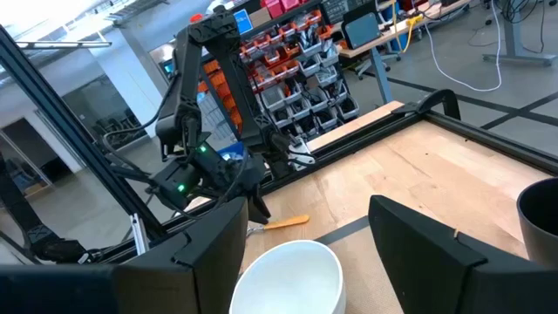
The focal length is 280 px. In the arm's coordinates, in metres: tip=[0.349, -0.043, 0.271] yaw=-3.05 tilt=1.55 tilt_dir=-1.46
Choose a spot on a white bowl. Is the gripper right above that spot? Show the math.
White bowl: at (289, 283)
Going straight down, the gripper lands: below the picture
Error right in the picture ~ -0.113 m
Error up in the picture ~ 0.217 m
Picture right, in the arm's axes = (cos(yaw), sin(yaw)) = (cos(-3.05), sin(-3.05)) = (-0.996, -0.091)
Picture up, in the arm's axes = (-sin(yaw), cos(yaw)) = (0.091, -0.996)
Move = error right * picture right + error up * picture up = -0.113 * (-0.996, -0.091) + 0.217 * (0.091, -0.996) = (0.132, -0.206) m
New position = tip + move = (0.349, -0.043) + (0.132, -0.206) = (0.481, -0.249) m
Distance to move = sqrt(0.132**2 + (-0.206)**2) = 0.245 m
Lined up (within 0.02 m)? 0.245 >= 0.02, so no
